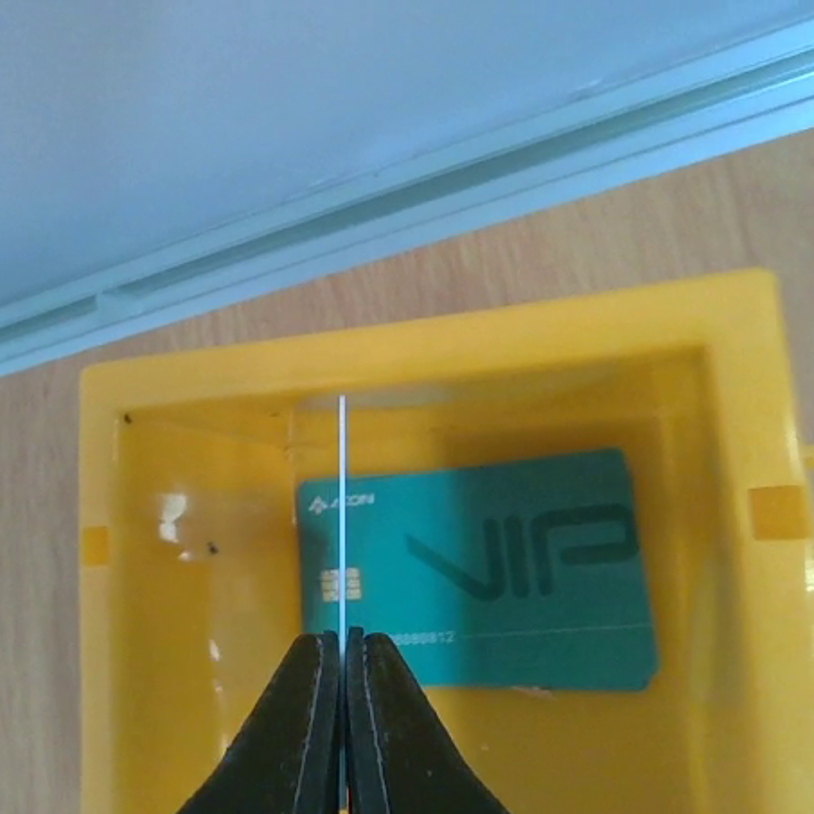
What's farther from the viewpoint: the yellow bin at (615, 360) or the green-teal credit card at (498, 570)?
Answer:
green-teal credit card
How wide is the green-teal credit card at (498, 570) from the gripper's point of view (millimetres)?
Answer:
73
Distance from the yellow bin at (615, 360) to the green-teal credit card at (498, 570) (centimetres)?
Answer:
8.2
